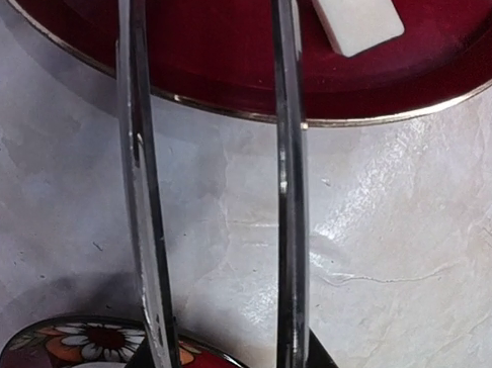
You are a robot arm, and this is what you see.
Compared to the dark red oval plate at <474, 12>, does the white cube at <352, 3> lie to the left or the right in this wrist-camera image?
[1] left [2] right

1

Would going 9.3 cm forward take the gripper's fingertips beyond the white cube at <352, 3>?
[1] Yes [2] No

1

